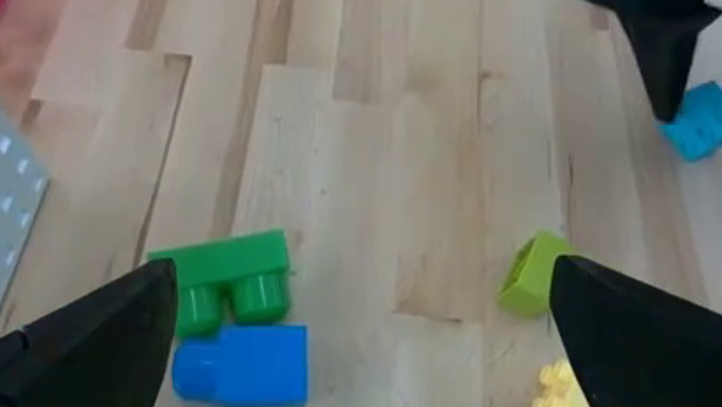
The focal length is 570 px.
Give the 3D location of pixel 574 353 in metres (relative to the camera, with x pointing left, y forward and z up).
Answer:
(-0.037, 0.103, -0.026)

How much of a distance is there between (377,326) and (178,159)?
0.463ft

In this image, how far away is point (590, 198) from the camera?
1.083 feet

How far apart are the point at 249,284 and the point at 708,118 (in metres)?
0.27

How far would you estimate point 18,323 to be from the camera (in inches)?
10.46

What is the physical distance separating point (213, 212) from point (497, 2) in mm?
236

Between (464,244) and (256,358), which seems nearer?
(256,358)

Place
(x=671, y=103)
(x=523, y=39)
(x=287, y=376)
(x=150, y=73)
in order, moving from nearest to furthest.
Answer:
(x=287, y=376) < (x=671, y=103) < (x=150, y=73) < (x=523, y=39)

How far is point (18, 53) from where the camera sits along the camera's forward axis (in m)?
0.33

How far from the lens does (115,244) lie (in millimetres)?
287

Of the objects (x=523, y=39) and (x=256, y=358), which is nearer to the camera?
(x=256, y=358)

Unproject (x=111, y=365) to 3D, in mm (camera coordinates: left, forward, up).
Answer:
(35, 78, -23)

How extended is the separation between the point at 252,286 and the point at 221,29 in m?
0.18

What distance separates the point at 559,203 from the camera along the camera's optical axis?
326 mm

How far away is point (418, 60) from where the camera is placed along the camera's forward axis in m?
0.36

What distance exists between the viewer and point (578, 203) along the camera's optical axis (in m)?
0.33

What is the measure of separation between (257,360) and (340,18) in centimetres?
22.5

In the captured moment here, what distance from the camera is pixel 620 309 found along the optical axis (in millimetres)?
90

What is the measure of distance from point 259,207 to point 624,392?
237 millimetres

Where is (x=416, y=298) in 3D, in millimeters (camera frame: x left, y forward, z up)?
(-27, 295, -48)

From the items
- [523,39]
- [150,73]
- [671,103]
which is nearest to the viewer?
[671,103]

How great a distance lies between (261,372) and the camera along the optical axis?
0.792 ft

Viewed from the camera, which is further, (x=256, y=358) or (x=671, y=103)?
(x=671, y=103)
